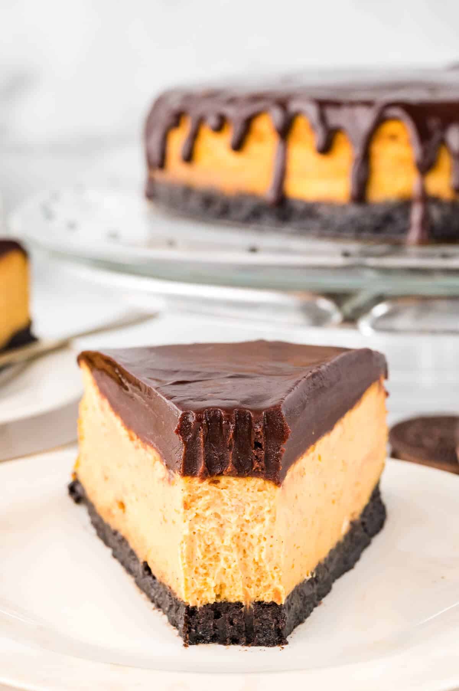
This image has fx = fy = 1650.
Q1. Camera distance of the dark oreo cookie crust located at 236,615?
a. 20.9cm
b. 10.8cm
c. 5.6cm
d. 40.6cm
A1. d. 40.6cm

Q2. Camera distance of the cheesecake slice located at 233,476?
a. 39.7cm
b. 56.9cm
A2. a. 39.7cm

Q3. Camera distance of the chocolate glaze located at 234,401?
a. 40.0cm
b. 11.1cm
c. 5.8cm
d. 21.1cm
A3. a. 40.0cm

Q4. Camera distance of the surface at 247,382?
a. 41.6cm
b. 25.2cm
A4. a. 41.6cm

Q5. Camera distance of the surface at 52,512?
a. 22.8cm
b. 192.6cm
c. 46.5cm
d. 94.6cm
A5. c. 46.5cm

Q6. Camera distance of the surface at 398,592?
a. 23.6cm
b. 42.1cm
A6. b. 42.1cm

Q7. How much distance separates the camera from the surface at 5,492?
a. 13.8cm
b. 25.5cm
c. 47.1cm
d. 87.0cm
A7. c. 47.1cm

